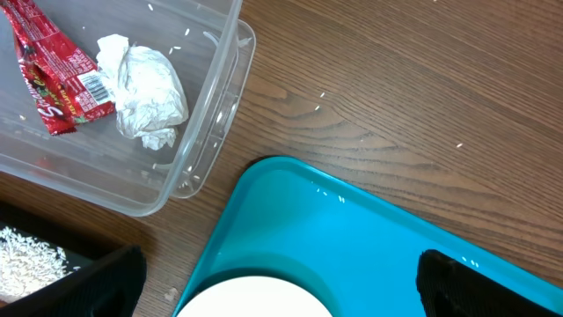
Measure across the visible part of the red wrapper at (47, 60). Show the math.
True size ≈ 5.1 cm
Edges: (22, 72), (78, 48)
Size in the image = √((78 - 22)² + (72 - 48)²) = 61 px
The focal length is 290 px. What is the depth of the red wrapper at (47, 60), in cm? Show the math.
Distance = focal length × true size / size in the image = 290 × 5.1 / 61 = 24.2 cm
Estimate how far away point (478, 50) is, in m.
0.312
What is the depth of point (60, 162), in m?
0.290
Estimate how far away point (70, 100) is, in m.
0.233
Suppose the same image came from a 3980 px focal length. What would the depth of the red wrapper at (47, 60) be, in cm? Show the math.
Distance = focal length × true size / size in the image = 3980 × 5.1 / 61 = 332.8 cm
